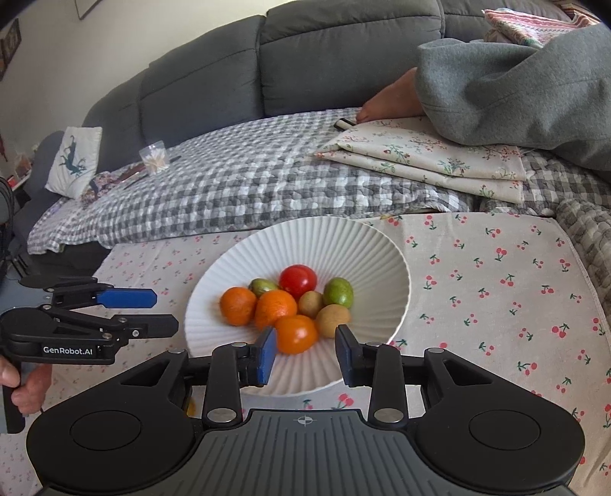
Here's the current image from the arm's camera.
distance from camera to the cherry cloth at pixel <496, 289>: 9.1 inches
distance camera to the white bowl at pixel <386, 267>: 10.2 inches
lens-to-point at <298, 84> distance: 28.6 inches
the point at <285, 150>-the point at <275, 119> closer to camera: The point at <285, 150>
